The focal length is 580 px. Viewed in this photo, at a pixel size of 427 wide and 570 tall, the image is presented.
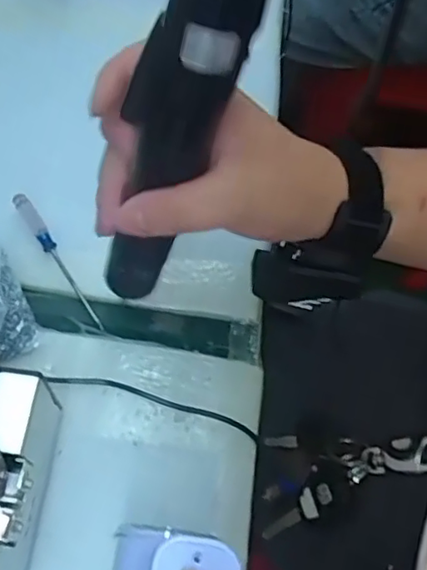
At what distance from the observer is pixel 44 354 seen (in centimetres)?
38.0

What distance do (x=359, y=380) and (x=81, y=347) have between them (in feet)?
0.652

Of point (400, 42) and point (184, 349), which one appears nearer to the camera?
point (184, 349)

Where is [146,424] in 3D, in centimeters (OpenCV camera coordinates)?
(-4.2, 8.6, 36.8)

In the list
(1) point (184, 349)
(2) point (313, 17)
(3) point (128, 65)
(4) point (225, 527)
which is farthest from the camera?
(2) point (313, 17)

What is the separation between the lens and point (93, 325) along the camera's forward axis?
398mm

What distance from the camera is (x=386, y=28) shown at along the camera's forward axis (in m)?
0.761

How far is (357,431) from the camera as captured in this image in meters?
0.450

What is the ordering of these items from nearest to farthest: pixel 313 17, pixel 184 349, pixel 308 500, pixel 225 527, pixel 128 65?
pixel 128 65 < pixel 225 527 < pixel 184 349 < pixel 308 500 < pixel 313 17

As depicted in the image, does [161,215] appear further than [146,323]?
No

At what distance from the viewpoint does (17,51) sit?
0.546 m

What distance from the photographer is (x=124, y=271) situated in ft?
1.084

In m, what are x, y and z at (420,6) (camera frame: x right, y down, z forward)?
(0.263, -0.353, 0.719)

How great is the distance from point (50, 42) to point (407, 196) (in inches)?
15.77

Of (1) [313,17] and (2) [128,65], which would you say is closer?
(2) [128,65]

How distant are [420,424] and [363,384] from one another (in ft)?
0.146

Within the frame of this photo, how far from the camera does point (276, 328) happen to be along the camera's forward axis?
17.19 inches

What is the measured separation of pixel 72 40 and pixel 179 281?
0.303 meters

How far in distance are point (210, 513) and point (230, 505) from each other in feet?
0.041

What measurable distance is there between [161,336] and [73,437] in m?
0.087

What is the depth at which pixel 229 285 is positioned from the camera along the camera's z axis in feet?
1.343

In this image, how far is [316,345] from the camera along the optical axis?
1.430ft

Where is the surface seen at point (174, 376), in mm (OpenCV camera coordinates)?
(-26, 58, 381)
